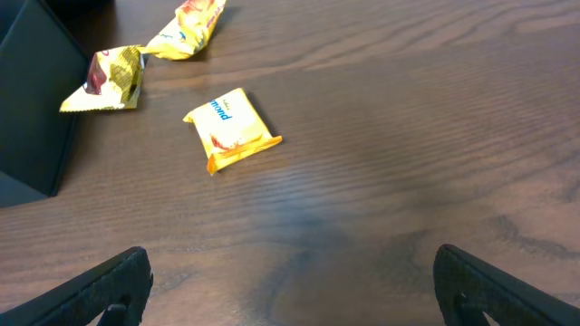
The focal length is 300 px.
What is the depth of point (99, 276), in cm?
7.2
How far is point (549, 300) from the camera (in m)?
0.060
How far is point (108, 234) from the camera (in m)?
0.216
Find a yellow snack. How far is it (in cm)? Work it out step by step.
Location: (182, 39)
Edges: (175, 18), (205, 45)
Apparent size = sqrt((205 - 175)**2 + (45 - 18)**2) = 40 px
True size ~ 4.1 cm
Distance from the camera = focal length * true size / apparent size = 300 * 4.1 / 40 = 30.8 cm
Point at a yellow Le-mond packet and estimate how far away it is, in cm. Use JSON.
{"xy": [232, 130], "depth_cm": 22.9}
